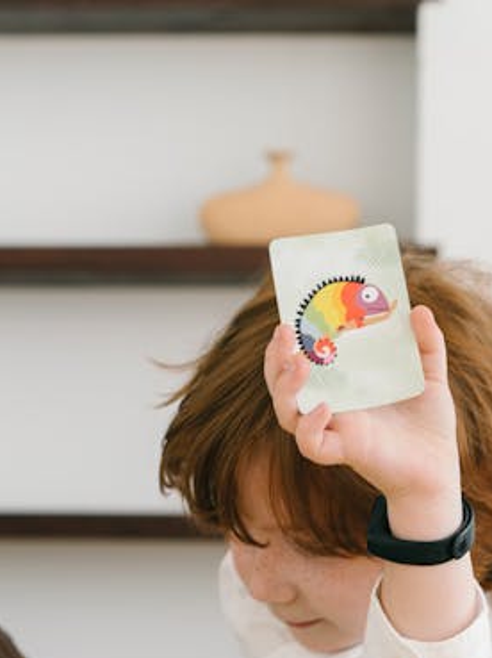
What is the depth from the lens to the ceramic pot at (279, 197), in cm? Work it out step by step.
Edges: (201, 230), (353, 199)
Real size across the line of sight ≈ 19.9 cm
Apparent size = √((353 − 201)² + (230 − 199)²) = 155 px
Focal length ≈ 2780 px
Distance = focal length × real size / apparent size = 2780 × 19.9 / 155 = 356.9 cm
